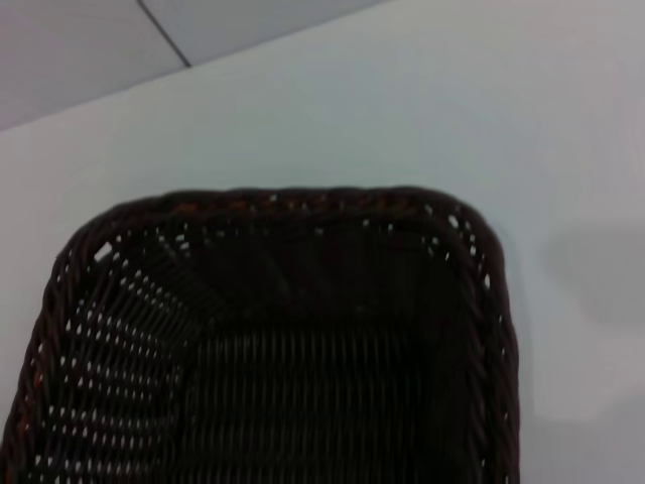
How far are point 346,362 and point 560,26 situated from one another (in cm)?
25.0

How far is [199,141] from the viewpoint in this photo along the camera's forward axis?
1.444 feet

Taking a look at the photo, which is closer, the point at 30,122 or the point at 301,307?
the point at 301,307

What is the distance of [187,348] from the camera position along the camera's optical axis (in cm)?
36.6

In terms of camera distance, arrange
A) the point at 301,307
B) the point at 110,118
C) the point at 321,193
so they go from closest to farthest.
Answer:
the point at 321,193 < the point at 301,307 < the point at 110,118

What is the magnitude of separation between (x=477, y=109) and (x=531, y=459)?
0.206m

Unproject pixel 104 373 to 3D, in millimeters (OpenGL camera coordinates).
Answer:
(-111, -64, -304)

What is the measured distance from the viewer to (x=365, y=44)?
0.432 m

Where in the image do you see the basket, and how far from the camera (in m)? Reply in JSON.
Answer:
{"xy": [272, 333], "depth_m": 0.358}

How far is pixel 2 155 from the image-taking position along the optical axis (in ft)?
1.649

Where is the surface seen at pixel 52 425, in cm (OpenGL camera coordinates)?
(-12.2, -8.0, -27.3)

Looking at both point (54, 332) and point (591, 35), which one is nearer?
point (54, 332)

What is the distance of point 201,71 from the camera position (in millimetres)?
467

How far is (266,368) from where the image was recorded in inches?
13.75

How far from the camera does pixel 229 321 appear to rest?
14.48 inches

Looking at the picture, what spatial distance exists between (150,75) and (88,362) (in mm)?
257

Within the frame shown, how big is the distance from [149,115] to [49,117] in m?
0.097

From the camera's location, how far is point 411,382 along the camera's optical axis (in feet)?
1.066
